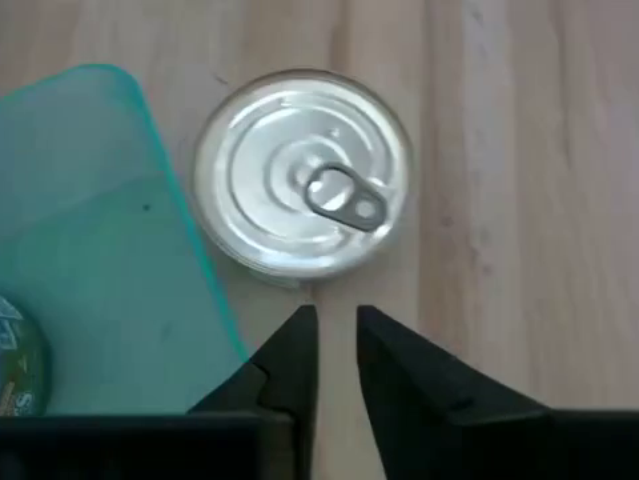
**Question:** What depth does the camera see the spot at pixel x=156, y=151 at? Tell me briefly.
**Answer:** It's 8.4 in away.

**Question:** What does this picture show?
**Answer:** A black gripper is over a wooden surface with a silver pull-tab can and a translucent teal container on it.

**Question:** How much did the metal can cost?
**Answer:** I can't tell from the photo.

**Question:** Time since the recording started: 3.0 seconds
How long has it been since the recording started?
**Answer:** 3.0 seconds

**Question:** Tell me the distance between the camera and the tuna can located at x=302, y=174. Tell me briefly.
**Answer:** Estimated at 6.8 in.

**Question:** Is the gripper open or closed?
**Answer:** Partly open, with a narrow gap.

